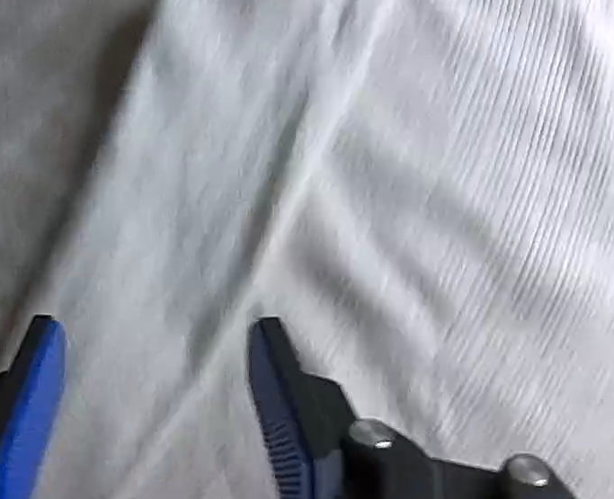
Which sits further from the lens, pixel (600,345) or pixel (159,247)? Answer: pixel (159,247)
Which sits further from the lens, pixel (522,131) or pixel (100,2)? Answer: pixel (100,2)
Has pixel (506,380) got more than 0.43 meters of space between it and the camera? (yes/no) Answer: no
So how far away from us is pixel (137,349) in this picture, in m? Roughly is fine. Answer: ~0.23 meters
